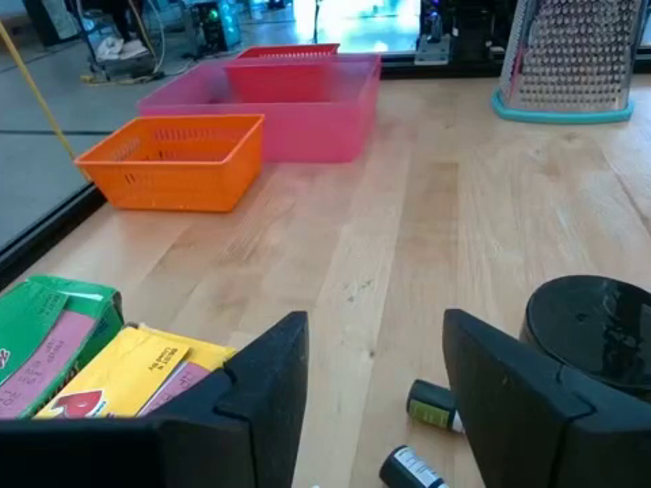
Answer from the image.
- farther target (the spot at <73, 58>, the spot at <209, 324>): spot at <73, 58>
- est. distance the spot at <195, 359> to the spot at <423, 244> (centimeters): 24.8
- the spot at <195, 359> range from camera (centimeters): 11.9
